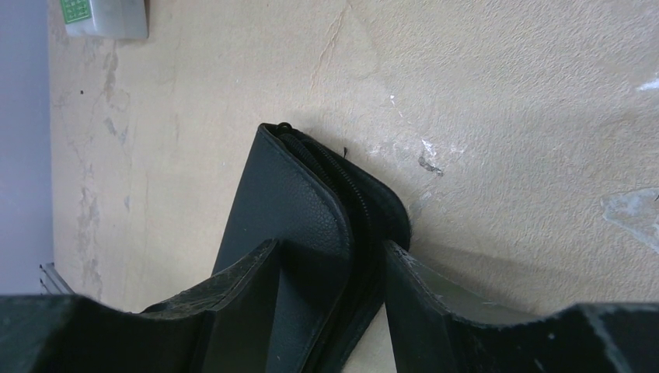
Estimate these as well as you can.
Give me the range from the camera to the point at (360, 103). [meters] 0.164 meters
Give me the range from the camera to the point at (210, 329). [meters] 0.063 meters
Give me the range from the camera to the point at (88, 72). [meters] 0.419 meters
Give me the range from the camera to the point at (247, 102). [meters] 0.219 meters
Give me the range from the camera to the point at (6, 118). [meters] 0.540 meters
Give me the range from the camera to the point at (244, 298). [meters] 0.088 meters
